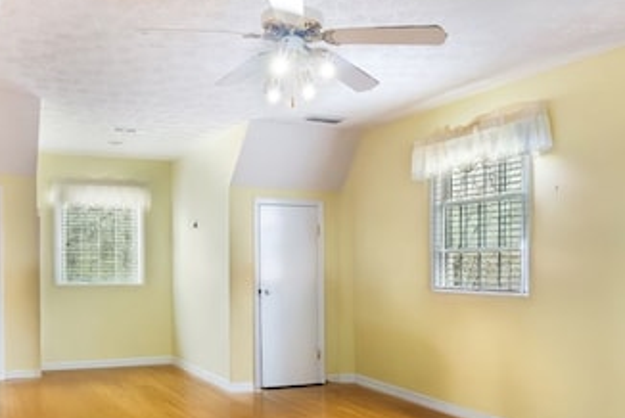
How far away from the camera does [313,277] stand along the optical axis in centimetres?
599

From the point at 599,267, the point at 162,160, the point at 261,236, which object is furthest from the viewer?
the point at 162,160

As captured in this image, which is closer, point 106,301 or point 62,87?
point 62,87

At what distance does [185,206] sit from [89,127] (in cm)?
167

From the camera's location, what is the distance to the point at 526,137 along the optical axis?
160 inches

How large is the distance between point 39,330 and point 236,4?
15.4 ft

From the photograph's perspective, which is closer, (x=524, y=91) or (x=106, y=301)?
(x=524, y=91)

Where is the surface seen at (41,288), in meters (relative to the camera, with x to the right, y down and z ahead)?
(-3.01, 0.89, 6.42)

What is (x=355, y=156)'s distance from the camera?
598 centimetres

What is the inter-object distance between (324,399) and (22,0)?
386 centimetres

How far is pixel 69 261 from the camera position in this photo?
21.7 feet

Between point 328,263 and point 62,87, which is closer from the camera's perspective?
point 62,87

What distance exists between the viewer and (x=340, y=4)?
295 cm

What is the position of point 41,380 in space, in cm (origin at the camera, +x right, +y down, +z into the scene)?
(-280, 177, 588)

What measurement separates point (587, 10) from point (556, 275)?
5.23 ft

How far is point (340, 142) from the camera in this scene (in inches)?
229

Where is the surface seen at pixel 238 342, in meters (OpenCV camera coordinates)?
(-0.71, 1.29, 5.58)

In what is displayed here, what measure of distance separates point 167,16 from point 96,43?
563mm

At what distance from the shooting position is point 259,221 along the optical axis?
5830 mm

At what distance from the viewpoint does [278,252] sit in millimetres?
5869

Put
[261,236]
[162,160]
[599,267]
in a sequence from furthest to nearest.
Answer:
[162,160]
[261,236]
[599,267]

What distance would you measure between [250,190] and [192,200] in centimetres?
107

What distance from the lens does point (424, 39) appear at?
8.47 ft
